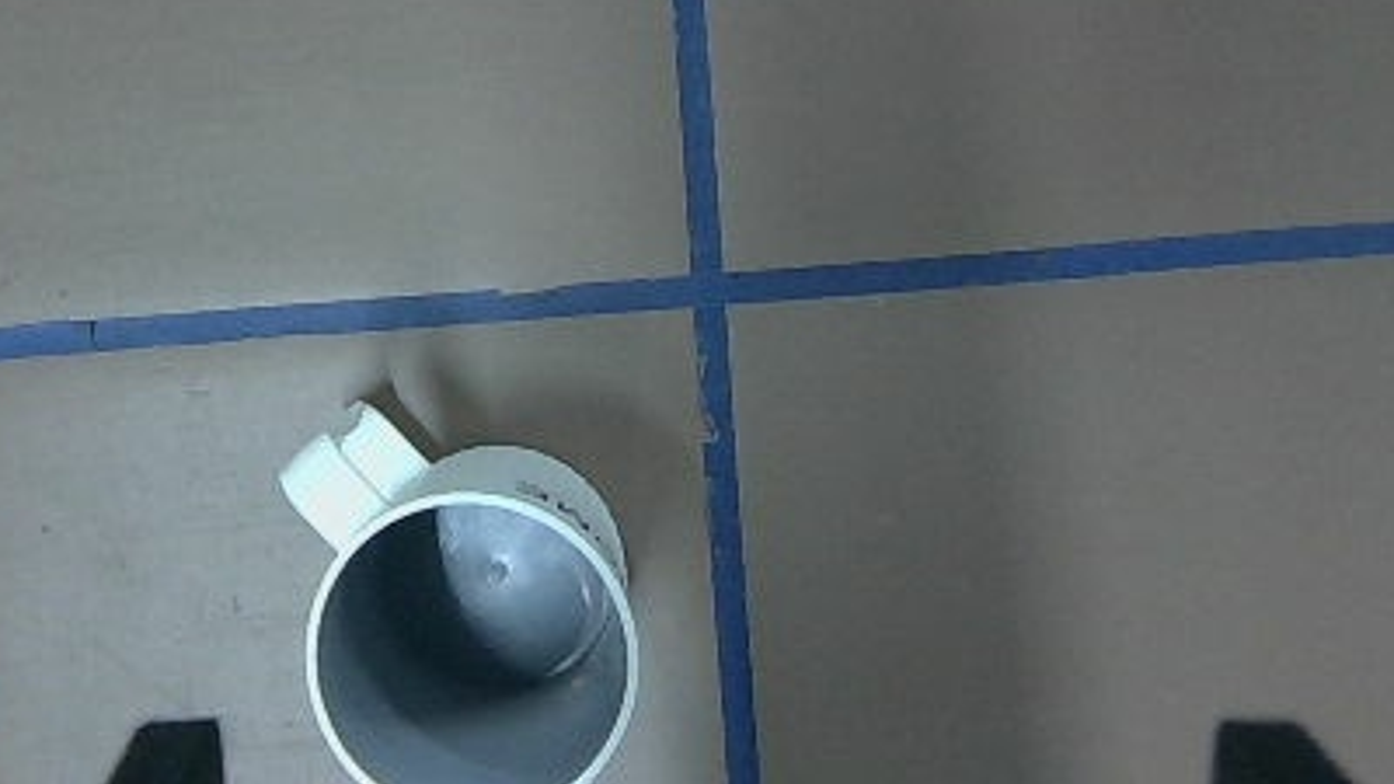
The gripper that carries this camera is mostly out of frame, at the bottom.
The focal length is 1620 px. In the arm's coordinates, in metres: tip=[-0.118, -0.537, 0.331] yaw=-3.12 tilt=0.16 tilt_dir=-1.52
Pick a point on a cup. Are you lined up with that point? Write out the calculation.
Cup: pixel (475, 653)
Spot straight below the gripper: (640, 423)
Error right in the picture ≈ -0.052 m
Error up in the picture ≈ -0.069 m
Picture right, in the arm's axes = (cos(yaw), sin(yaw)) = (cos(-3.12), sin(-3.12)) = (-1.000, -0.022)
Picture up, in the arm's axes = (-sin(yaw), cos(yaw)) = (0.022, -1.000)
Move = error right * picture right + error up * picture up = -0.052 * (-1.000, -0.022) + (-0.069) * (0.022, -1.000) = (0.050, 0.070) m
Goal = tip + move = (-0.118, -0.537) + (0.050, 0.070) = (-0.068, -0.467) m
Distance to move = sqrt(0.050^2 + 0.070^2) = 0.086 m
Lined up (within 0.02 m)? 0.086 >= 0.02, so no
